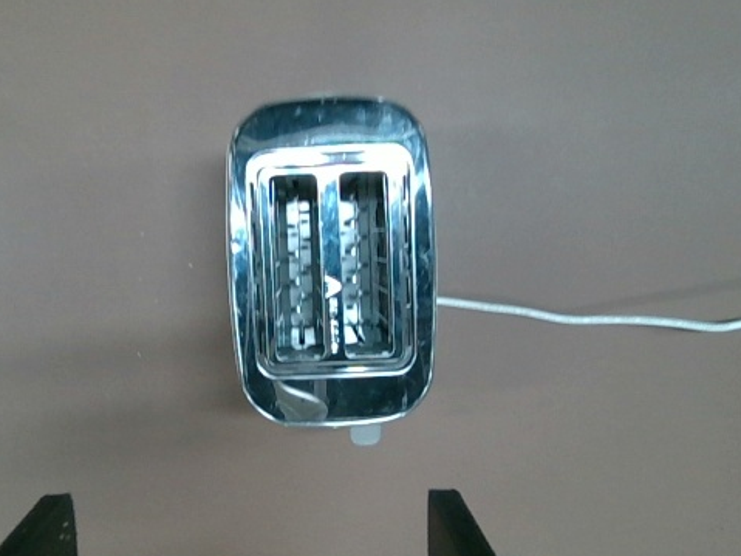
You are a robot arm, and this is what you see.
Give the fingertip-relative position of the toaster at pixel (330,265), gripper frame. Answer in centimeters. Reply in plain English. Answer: About 4.3 centimeters to the right, 4.0 centimeters up and 29.3 centimeters forward.
